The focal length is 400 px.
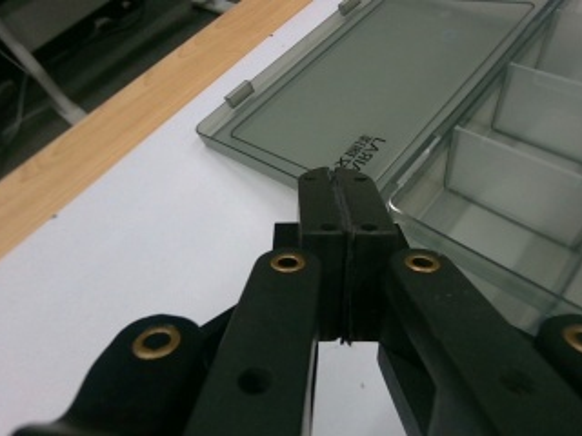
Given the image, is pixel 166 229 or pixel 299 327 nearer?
pixel 299 327

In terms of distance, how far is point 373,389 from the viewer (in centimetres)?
15.3

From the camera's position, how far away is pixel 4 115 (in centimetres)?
156.4

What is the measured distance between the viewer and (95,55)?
172.3 cm

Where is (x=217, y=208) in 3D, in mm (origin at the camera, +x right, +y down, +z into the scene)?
(-41, -6, 222)

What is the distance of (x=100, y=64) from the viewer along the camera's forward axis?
1.676 m

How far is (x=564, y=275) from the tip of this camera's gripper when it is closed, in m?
0.121

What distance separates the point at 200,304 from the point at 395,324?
0.427 feet

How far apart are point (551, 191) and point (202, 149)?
19.1 centimetres

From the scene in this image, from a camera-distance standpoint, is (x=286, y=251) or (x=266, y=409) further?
(x=286, y=251)

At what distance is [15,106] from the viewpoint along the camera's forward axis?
1.578 meters

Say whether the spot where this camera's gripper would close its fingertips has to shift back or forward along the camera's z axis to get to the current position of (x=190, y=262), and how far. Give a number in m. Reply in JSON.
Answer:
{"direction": "forward", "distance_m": 0.098}

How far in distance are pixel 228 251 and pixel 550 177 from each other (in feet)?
0.482

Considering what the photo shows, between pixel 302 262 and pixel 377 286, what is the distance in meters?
0.020

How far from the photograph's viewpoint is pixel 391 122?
226mm

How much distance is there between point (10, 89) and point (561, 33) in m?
1.994

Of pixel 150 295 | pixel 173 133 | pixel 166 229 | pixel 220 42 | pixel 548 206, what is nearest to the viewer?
pixel 548 206

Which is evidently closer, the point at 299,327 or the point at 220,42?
the point at 299,327

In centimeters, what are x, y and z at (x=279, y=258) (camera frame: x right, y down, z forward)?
(-0.2, 0.8, 8.0)

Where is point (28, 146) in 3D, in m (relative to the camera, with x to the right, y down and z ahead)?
(-0.943, -0.258, 1.445)

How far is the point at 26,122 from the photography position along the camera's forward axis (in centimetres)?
152.4

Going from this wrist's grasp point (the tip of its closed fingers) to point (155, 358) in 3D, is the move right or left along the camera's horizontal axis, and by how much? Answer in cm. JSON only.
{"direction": "left", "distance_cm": 2.8}

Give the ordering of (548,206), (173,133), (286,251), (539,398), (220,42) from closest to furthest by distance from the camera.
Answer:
(539,398)
(286,251)
(548,206)
(173,133)
(220,42)

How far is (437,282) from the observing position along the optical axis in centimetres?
7.2

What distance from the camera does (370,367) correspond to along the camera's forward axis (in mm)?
158

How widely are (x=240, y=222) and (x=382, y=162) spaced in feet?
0.270

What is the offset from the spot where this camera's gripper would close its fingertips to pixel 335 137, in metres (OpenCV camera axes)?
(0.017, -0.042, 0.122)
